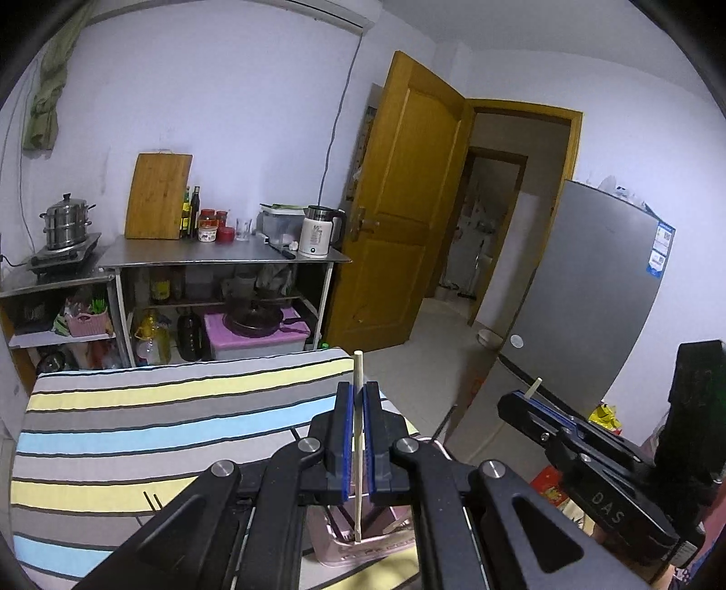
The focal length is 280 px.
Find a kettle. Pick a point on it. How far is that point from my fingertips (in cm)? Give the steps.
Where the fingertips would meet: pixel (358, 389), depth ≈ 13.1 cm
Kettle: pixel (318, 224), depth ≈ 120.9 cm
Ahead = object depth - fingertip depth = 120.9 - 13.1 = 107.8 cm
Right of the fingertips ≈ -18.4 cm
Down from the fingertips ≈ -45.3 cm
Total distance = sqrt(ahead^2 + right^2 + down^2) = sqrt(107.8^2 + (-18.4)^2 + (-45.3)^2) = 118.4 cm
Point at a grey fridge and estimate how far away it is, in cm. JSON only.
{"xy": [586, 306], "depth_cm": 73.7}
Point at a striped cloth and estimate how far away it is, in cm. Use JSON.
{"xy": [132, 427], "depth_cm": 31.5}
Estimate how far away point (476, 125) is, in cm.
252.0
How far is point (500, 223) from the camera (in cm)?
340.4
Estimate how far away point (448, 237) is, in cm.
327.4
